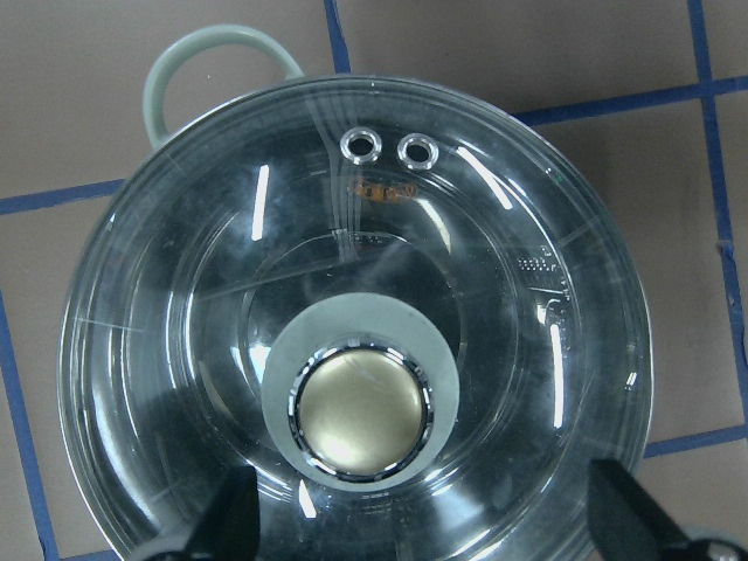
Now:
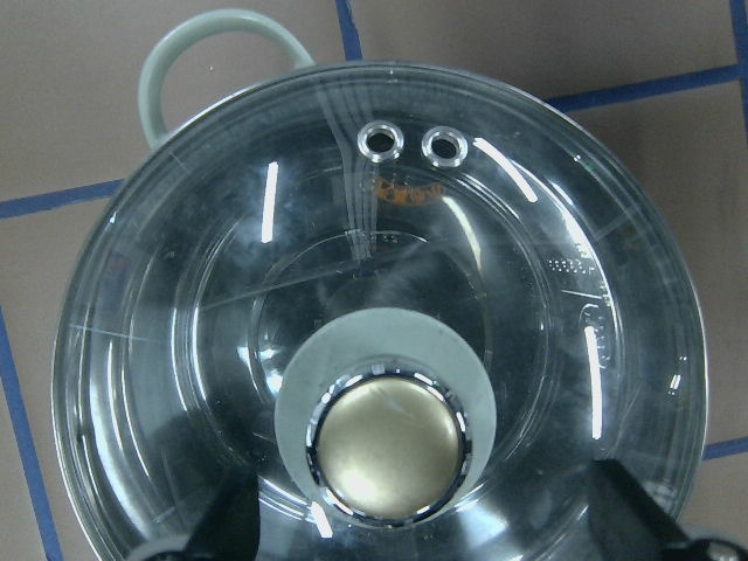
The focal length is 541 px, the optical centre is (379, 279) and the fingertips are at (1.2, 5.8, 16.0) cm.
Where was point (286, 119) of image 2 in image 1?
[277, 125]
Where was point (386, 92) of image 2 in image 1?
[368, 102]
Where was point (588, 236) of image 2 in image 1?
[550, 236]
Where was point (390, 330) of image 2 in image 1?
[366, 311]
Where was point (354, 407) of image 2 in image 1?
[331, 375]
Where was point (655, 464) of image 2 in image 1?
[605, 450]
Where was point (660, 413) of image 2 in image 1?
[612, 402]
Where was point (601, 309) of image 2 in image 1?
[562, 303]
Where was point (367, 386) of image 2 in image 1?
[342, 357]
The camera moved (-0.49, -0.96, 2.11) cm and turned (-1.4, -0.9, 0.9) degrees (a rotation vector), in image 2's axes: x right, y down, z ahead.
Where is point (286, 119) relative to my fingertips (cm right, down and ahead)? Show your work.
Same point in image 1: (277, 125)
Lens distortion: small
Corrected for the turn = (277, 125) rotated by (1.4, 0.9, -0.9) degrees = (283, 113)
Parallax in y = 113 − 119 = -6 px, too small to triangulate
Depth ≈ 19.2 cm
Right of the camera = (x − centre x) × depth / focal length = (286 − 379) × 19.2 / 541 = -3.3 cm
Down from the camera = (y − centre y) × depth / focal length = (119 − 279) × 19.2 / 541 = -5.7 cm
Offset = (right, down, depth) − fingertips = (-3.3, -5.7, 19.2) − (1.2, 5.8, 16.0) = (-4.5, -11.5, 3.2) cm
Between the fingers? no
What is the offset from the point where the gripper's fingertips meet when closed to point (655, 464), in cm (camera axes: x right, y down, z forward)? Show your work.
Same point in image 1: (605, 450)
Lens distortion: small
Corrected for the turn = (605, 450) rotated by (1.4, 0.9, -0.9) degrees = (616, 433)
Parallax in x = 616 − 655 = -39 px
Pixels from centre = 616 − 379 = 237 px
Depth = (focal length × move right − pixels from centre × move ahead) / parallax = (541 × (-0.49) − 237 × 2.11) / (-39) = (-265.09 − 500.07) / (-39) = -765.16 / (-39) = 19.6 cm
Right of the camera = (x − centre x) × depth / focal length = (655 − 379) × 19.6 / 541 = 10.0 cm
Down from the camera = (y − centre y) × depth / focal length = (464 − 279) × 19.6 / 541 = 6.7 cm
Offset = (right, down, depth) − fingertips = (10.0, 6.7, 19.6) − (1.2, 5.8, 16.0) = (8.8, 0.9, 3.6) cm
Between the fingers? no
